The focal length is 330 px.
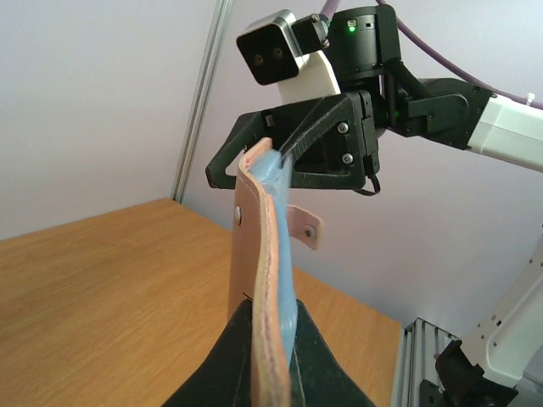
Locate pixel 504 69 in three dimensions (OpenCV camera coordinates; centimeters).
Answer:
(44.4, -24.7, 62.0)

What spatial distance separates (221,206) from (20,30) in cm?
58.1

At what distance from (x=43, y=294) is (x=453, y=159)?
0.794m

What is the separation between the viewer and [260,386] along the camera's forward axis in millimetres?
62

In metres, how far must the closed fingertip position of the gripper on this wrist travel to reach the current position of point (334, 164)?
0.158

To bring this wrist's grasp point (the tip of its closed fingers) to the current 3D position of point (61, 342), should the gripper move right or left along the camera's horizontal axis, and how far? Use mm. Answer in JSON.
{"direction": "left", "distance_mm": 281}

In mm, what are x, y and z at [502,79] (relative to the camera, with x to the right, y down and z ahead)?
(443, -231, 624)

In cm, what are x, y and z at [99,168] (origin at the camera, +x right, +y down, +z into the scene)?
(-36.9, -7.1, 72.0)

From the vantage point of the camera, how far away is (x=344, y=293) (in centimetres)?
78.8

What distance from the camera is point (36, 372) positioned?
400 millimetres

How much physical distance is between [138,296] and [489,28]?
31.63 inches

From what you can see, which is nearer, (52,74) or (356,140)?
(356,140)

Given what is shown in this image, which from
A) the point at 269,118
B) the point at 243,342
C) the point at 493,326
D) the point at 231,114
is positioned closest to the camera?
the point at 243,342

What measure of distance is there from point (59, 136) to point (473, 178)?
820mm

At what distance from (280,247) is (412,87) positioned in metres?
0.270

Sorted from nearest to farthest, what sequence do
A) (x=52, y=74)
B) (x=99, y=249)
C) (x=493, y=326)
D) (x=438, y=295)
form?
(x=493, y=326), (x=52, y=74), (x=99, y=249), (x=438, y=295)

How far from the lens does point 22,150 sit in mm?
563

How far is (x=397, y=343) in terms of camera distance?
67.4 centimetres

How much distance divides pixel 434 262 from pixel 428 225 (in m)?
0.086

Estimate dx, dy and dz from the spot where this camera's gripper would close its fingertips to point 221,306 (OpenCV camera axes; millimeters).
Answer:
(-87, 161, 517)

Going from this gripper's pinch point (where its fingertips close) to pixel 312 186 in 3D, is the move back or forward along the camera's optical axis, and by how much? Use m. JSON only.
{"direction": "forward", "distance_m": 0.116}

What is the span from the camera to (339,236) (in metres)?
0.822

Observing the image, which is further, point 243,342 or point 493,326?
point 493,326

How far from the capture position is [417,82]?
0.297 m

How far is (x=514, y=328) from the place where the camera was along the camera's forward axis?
40.0 centimetres

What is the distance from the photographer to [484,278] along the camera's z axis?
0.716m

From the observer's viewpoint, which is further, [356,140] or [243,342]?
[356,140]
